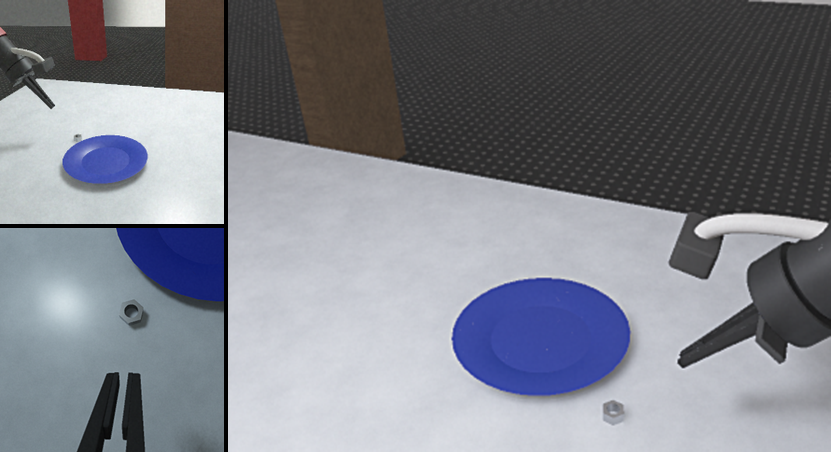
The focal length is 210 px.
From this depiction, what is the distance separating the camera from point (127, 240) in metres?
0.185

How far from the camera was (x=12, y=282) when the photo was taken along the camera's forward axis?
20.9cm

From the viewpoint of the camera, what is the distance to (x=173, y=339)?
0.581 feet

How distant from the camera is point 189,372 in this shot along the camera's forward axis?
0.170 meters

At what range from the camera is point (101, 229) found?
20.6 centimetres

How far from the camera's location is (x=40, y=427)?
0.181 meters

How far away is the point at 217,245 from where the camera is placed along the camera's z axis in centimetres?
18.1

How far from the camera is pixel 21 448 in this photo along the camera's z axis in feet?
0.593

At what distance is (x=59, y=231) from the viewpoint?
0.212 m
